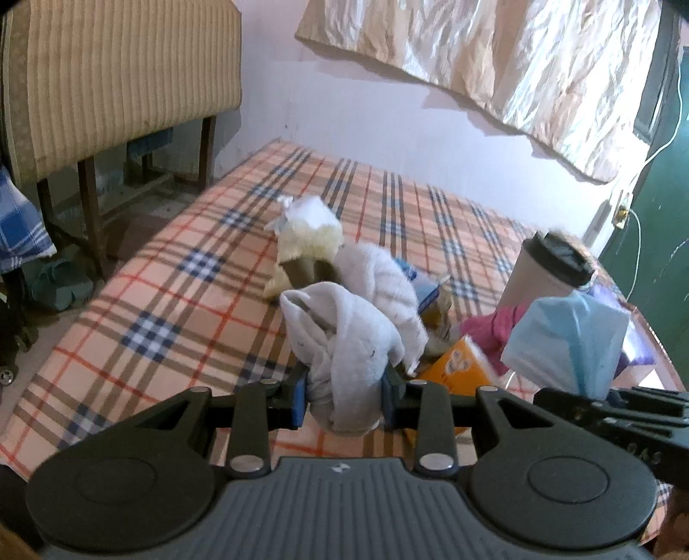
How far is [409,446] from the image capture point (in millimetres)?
215

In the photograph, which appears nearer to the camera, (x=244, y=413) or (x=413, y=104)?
(x=244, y=413)

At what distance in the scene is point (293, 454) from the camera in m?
0.188

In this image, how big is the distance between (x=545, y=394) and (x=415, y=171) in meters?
1.041

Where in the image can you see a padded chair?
[120,78]

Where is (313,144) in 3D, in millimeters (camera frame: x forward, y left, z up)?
(1069, 107, 539)

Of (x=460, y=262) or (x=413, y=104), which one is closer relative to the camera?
(x=460, y=262)

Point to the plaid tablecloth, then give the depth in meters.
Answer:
(172,309), 0.246 meters

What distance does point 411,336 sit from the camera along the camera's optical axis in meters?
0.213

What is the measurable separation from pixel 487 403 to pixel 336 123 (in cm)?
112.1

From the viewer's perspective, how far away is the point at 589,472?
0.150 ft

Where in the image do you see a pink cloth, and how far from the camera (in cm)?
[495, 327], 24.9 cm

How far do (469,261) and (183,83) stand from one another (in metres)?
0.784

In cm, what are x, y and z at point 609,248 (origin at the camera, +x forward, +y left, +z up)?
(102.4, -113.9, 20.0)

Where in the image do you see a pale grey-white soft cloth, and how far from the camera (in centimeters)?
(345, 344), 12.2 centimeters

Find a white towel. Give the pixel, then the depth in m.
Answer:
(379, 275), 0.234 m

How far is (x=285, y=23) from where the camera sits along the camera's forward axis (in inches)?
31.14

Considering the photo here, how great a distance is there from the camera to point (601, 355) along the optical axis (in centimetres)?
14.9

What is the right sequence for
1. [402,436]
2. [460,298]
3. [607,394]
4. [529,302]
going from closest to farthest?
[607,394]
[402,436]
[529,302]
[460,298]

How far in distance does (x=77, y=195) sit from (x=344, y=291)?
1.387 m

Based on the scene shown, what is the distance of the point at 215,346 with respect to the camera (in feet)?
0.778

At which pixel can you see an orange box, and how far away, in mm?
(456, 366), 202 mm

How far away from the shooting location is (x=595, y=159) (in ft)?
2.837
